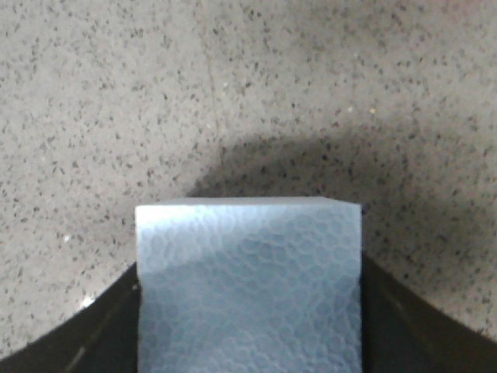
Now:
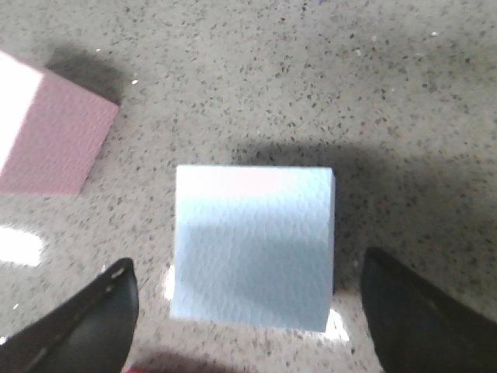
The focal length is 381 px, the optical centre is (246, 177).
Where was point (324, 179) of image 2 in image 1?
moved
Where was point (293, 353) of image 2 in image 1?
out of view
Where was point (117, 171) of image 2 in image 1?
out of view
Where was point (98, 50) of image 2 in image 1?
out of view
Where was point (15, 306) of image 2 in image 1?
out of view
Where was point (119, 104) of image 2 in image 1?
out of view
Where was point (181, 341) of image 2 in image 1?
out of view
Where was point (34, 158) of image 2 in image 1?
out of view
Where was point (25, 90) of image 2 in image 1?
out of view
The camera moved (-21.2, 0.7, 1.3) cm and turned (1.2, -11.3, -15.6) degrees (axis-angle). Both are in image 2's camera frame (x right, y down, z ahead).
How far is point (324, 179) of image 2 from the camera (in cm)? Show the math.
Same point in image 1: it moved, so can't triangulate
Depth ≈ 13.3 cm
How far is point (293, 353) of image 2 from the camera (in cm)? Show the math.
Same point in image 1: out of view, so can't triangulate
Depth ≈ 19.5 cm
